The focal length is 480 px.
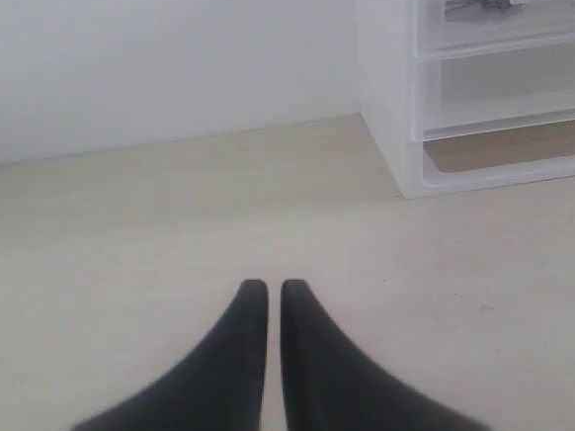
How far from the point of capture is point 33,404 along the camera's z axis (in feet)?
1.113

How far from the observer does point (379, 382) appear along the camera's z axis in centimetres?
7.4

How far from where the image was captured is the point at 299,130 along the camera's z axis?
653 mm

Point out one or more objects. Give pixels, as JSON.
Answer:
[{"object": "keys", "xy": [477, 0]}]

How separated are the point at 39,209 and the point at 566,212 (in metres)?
0.551

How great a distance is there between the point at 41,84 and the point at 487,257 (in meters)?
0.548

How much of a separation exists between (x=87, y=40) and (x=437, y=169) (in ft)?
1.410

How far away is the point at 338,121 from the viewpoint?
25.96 inches

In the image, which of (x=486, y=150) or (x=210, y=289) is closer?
(x=210, y=289)

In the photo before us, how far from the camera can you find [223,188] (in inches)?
21.67

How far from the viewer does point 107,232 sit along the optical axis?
0.506 meters

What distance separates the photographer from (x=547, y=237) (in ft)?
1.365

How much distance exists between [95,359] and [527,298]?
0.322 metres

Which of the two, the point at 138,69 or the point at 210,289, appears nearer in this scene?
the point at 210,289

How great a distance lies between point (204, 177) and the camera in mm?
578

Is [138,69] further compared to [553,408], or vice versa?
[138,69]

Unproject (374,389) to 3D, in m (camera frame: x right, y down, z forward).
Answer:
(0.012, 0.025, 0.070)

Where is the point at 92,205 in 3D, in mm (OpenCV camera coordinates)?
(-224, -12, 556)
